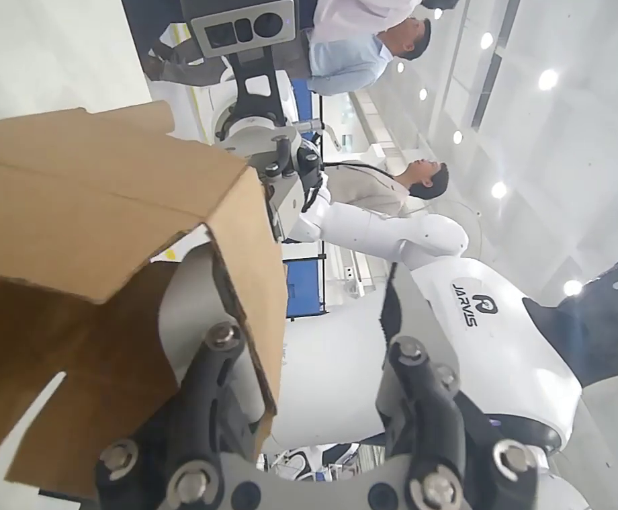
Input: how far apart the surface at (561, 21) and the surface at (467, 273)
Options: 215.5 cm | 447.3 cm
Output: 447.3 cm
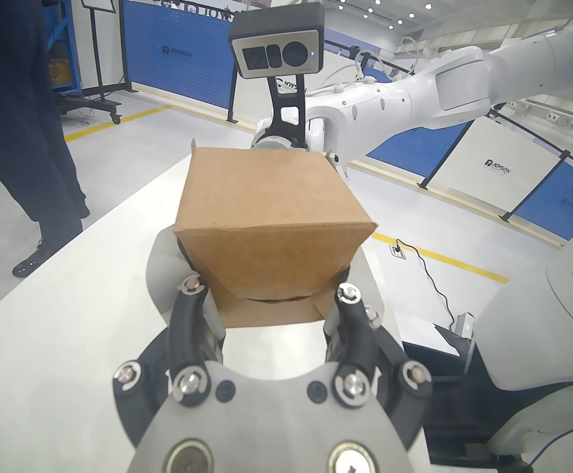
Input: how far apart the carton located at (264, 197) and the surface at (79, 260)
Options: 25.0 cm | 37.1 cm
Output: 37.1 cm
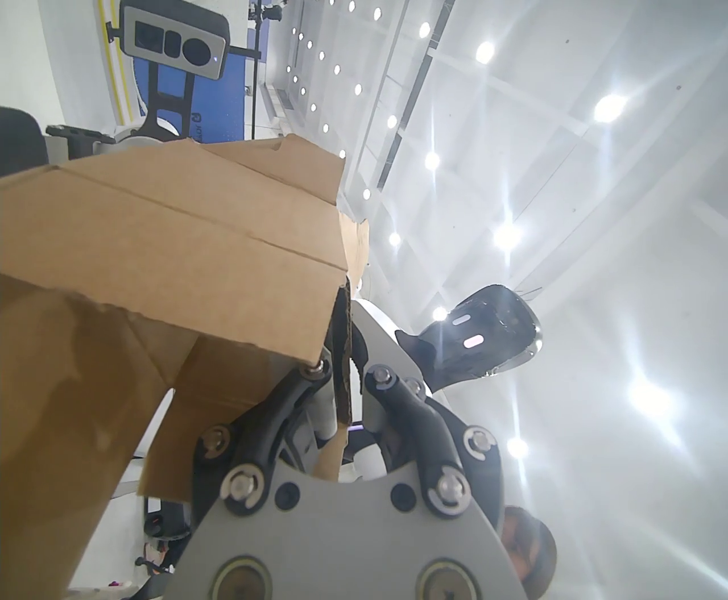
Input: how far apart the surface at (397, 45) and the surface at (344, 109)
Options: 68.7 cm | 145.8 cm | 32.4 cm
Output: 145.8 cm
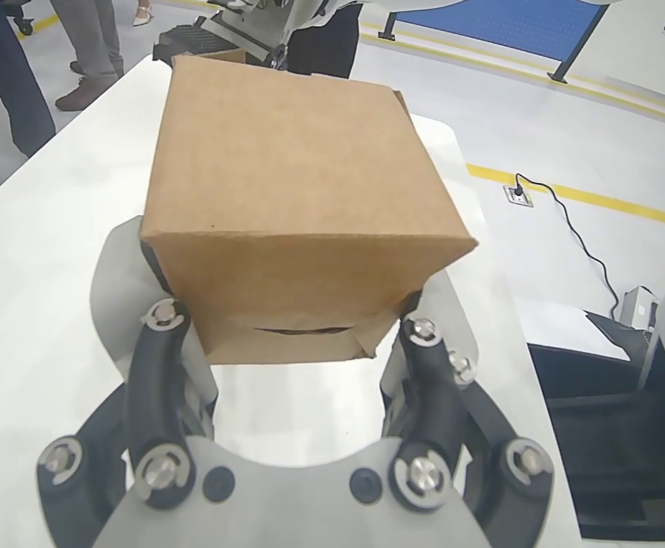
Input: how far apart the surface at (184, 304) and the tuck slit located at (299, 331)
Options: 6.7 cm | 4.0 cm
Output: 4.0 cm
